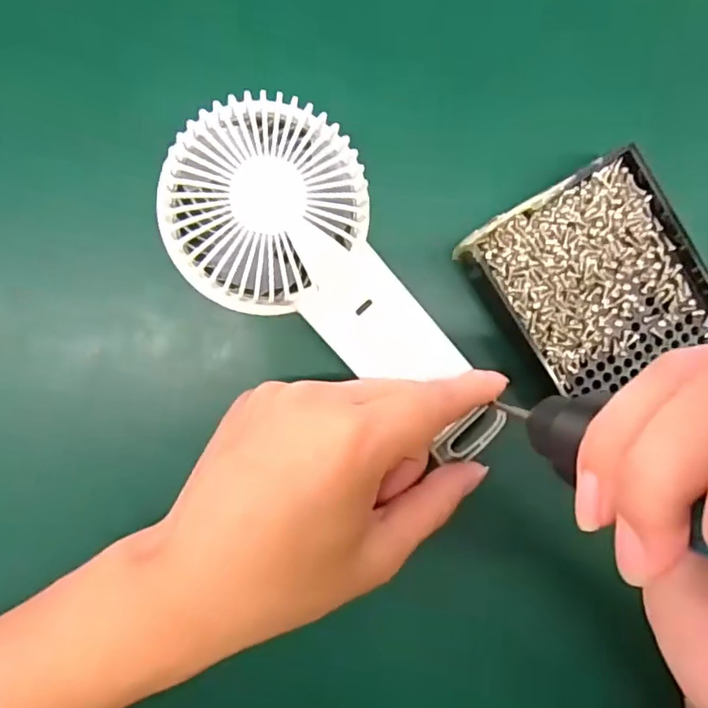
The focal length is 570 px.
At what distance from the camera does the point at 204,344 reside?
0.254 meters

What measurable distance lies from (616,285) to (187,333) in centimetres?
19.7

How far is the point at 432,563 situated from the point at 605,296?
16.3 cm

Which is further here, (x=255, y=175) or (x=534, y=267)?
(x=534, y=267)

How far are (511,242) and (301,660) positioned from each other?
0.228 meters

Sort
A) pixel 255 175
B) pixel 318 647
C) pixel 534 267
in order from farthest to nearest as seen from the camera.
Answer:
pixel 318 647 > pixel 534 267 > pixel 255 175

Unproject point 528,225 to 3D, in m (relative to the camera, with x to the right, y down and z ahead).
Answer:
(0.077, -0.057, 0.249)

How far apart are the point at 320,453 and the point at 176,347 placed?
10.6 centimetres

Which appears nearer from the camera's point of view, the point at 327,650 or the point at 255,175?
the point at 255,175

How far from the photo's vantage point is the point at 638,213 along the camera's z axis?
258 millimetres

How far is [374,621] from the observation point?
294mm

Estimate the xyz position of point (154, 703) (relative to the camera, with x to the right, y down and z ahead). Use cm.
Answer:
(-9.0, 15.7, 25.4)

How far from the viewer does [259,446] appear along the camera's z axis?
196 mm

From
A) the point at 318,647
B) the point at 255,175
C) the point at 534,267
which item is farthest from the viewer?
the point at 318,647

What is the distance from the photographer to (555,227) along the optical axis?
251 mm

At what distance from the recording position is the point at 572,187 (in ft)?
0.823

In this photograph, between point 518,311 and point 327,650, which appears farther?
point 327,650

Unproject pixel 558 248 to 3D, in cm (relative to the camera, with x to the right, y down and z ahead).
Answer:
(9.1, -4.7, 25.1)

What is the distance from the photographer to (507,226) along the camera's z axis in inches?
9.80

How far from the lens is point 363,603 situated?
29.4cm

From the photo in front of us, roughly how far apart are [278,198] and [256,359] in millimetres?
79

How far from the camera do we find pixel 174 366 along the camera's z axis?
0.834ft

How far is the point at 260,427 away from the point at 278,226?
0.076m
